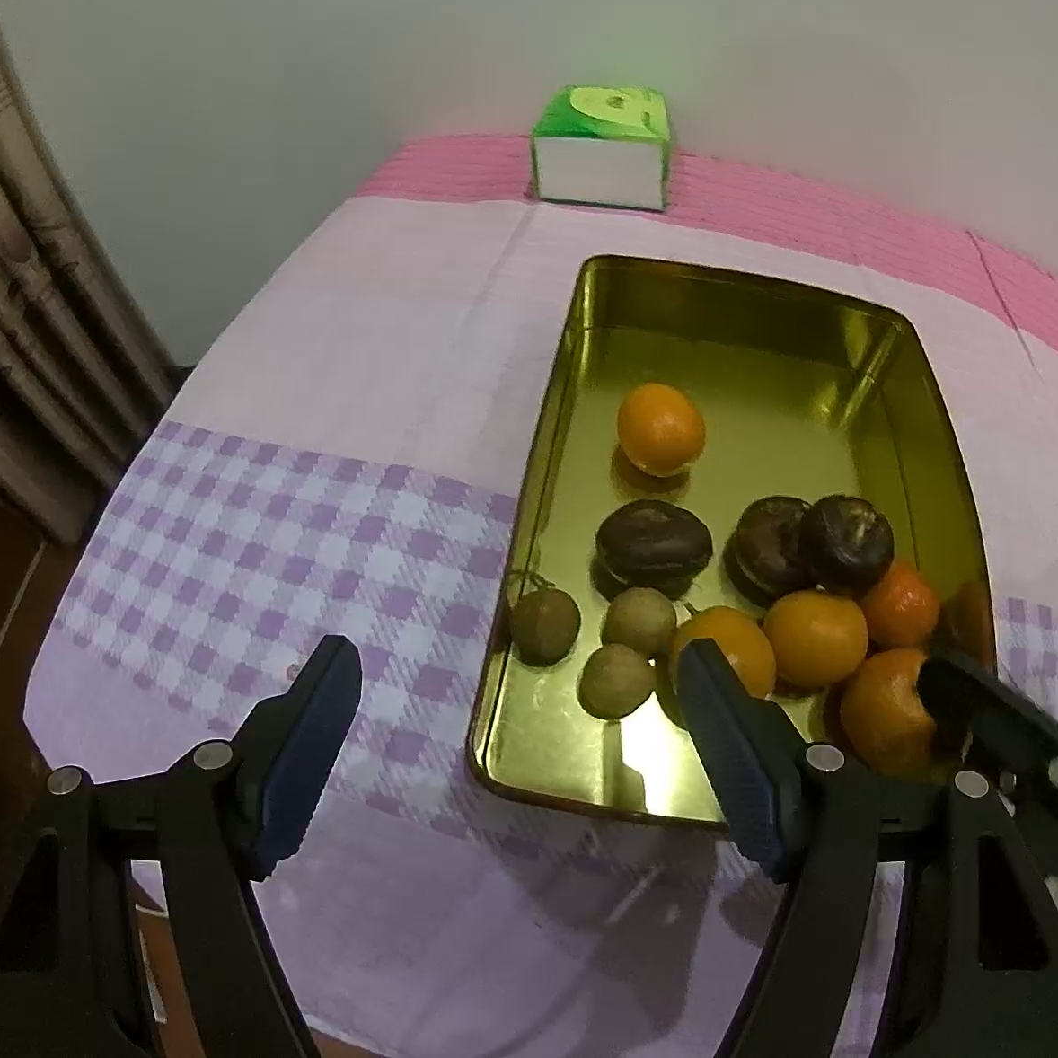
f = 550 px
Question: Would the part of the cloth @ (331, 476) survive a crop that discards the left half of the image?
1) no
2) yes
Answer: 1) no

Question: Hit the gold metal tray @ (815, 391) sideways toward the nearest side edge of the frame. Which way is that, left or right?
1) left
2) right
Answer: 2) right

